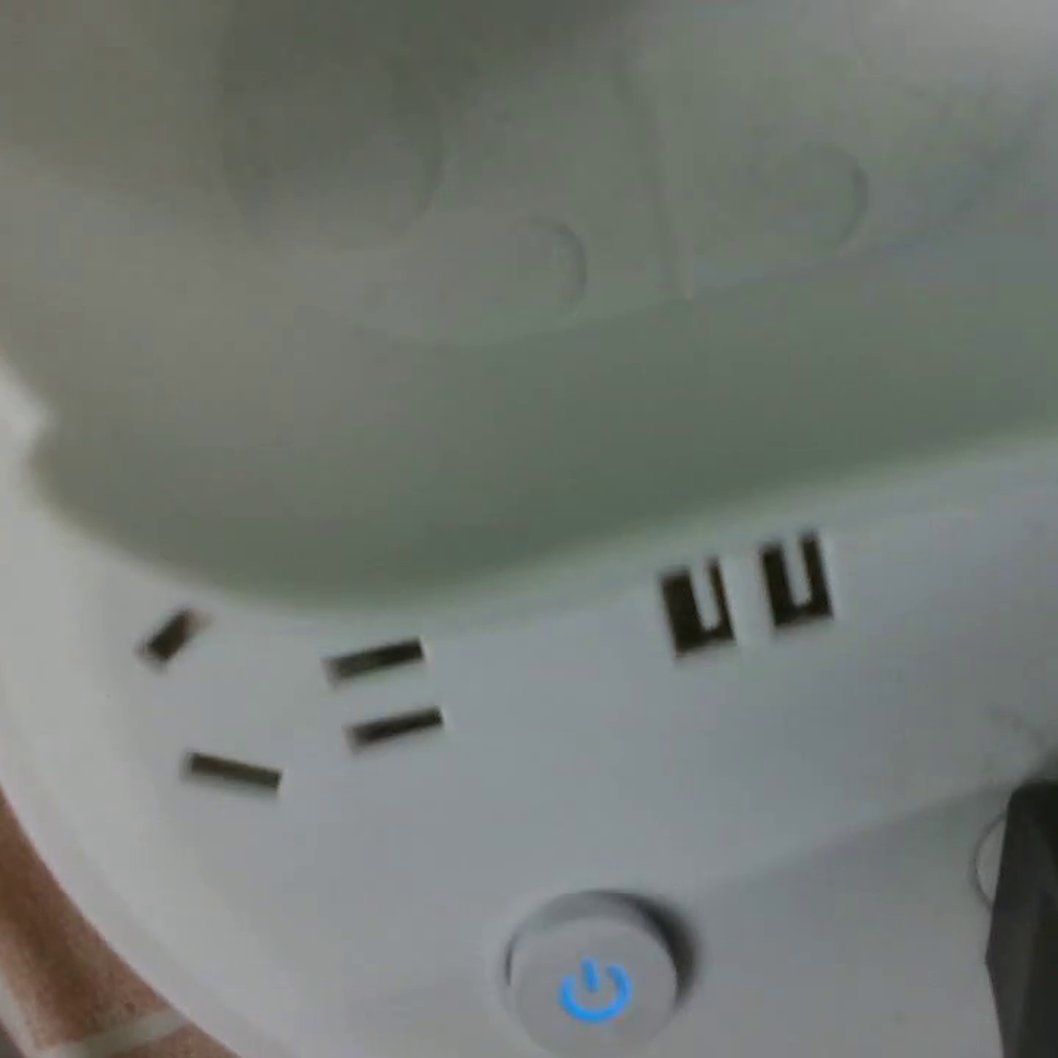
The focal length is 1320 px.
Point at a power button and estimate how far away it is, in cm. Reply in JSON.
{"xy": [589, 952], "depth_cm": 12.0}
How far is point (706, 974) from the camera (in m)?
0.124
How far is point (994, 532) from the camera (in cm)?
11.5
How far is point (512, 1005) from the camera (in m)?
0.122
